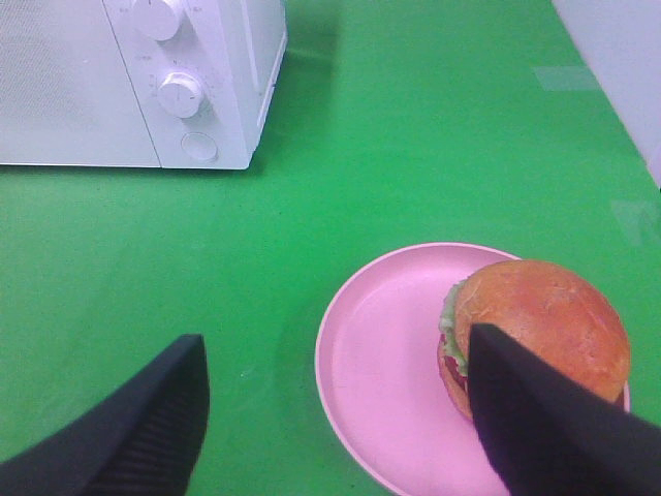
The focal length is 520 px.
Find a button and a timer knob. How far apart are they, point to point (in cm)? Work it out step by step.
Button: pixel (200, 147), depth ≈ 50.9 cm
Timer knob: pixel (157, 18), depth ≈ 40.1 cm
Difference in the image plane ≈ 8.2 cm
Depth difference = 50.9 - 40.1 = 10.8 cm
Distance = √(difference in the image plane² + depth difference²) = √(8.2² + 10.8²) = 13.6 cm
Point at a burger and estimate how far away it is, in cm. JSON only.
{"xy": [544, 305], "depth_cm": 31.9}
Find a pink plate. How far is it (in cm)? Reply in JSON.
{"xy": [390, 412], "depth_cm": 37.3}
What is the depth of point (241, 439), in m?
0.36
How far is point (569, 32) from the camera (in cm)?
75.2
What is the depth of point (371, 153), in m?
0.57
